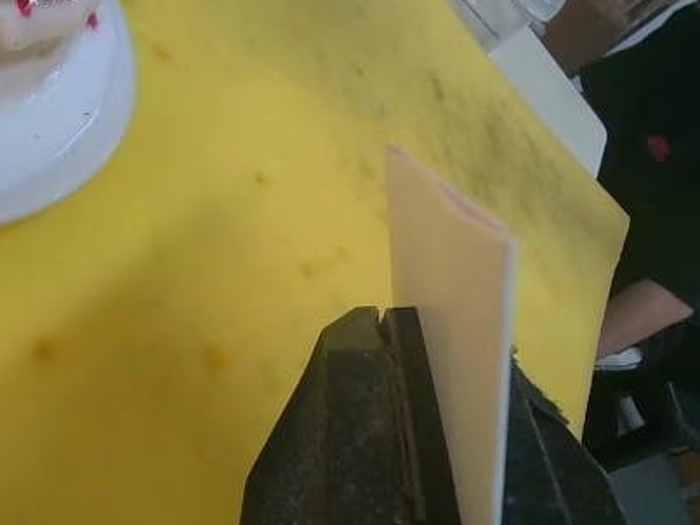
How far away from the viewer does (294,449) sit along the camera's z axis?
0.064 m

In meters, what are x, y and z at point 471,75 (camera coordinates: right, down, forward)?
(0.057, -0.088, 0.324)

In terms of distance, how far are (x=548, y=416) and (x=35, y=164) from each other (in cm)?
9.2

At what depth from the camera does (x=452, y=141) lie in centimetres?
27.1

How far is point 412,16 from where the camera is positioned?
0.307 m

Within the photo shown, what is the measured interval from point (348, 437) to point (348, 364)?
1.2 centimetres

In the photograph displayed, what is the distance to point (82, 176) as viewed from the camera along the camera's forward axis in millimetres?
119

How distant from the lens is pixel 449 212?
2.51 inches

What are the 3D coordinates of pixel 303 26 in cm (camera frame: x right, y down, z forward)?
(-1.5, -7.8, 22.7)

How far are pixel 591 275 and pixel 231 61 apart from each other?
19.7 centimetres

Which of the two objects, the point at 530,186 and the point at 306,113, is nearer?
the point at 306,113

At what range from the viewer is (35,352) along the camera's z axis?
0.105 m

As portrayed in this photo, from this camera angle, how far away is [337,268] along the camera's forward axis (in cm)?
17.1

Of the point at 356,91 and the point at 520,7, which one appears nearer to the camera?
the point at 356,91

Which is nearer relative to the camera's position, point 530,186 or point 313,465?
point 313,465

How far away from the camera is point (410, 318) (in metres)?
0.083

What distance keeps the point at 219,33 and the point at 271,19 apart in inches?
1.21

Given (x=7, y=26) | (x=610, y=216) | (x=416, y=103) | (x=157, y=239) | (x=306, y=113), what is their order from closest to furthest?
(x=7, y=26)
(x=157, y=239)
(x=306, y=113)
(x=416, y=103)
(x=610, y=216)

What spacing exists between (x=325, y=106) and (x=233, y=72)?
0.117 feet

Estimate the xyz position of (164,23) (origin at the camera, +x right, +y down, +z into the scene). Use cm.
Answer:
(-4.7, -6.0, 17.2)

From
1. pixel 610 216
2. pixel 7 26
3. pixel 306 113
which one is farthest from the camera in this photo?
pixel 610 216

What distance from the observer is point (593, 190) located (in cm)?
37.2
